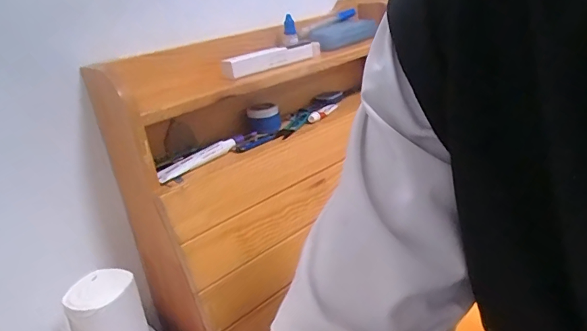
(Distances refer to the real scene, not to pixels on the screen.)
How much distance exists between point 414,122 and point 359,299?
4.76 inches

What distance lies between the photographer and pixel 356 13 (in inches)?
32.41

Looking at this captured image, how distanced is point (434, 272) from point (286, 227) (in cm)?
34.4

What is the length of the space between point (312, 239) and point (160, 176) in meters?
0.27

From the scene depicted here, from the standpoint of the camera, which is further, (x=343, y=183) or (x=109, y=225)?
(x=109, y=225)

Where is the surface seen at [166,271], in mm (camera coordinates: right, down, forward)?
(-169, 140, 578)

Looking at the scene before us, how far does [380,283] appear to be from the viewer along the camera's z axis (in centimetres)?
28.2

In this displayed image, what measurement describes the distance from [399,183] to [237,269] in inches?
12.74

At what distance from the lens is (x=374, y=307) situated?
0.28 meters

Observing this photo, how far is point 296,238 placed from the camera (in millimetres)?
610

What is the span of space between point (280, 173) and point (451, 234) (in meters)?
0.35

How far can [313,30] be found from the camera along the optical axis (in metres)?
0.75

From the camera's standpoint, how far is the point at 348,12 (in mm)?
811

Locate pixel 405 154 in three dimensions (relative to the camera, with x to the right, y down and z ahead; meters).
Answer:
(0.072, -0.007, 0.282)

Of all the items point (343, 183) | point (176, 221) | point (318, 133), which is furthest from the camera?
point (318, 133)

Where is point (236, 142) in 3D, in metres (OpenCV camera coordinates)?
(-0.083, -0.034, 0.632)

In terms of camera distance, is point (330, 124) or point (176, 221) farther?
point (330, 124)

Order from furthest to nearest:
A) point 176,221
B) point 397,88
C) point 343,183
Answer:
point 176,221, point 343,183, point 397,88

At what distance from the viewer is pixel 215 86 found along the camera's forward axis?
0.68m

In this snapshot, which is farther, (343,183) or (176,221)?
(176,221)

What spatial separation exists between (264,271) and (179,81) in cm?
28.8

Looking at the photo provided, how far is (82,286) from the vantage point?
519 mm

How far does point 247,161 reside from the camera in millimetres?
584
